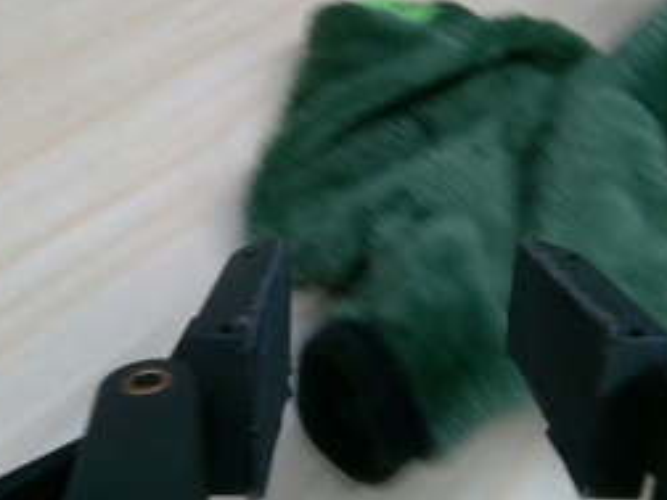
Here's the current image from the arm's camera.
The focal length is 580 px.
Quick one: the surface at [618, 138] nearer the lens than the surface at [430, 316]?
no
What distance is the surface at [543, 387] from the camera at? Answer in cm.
8.9 cm
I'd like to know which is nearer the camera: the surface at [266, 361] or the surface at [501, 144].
the surface at [266, 361]
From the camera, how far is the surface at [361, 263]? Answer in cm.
16.5 cm
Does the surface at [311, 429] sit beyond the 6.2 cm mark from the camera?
yes
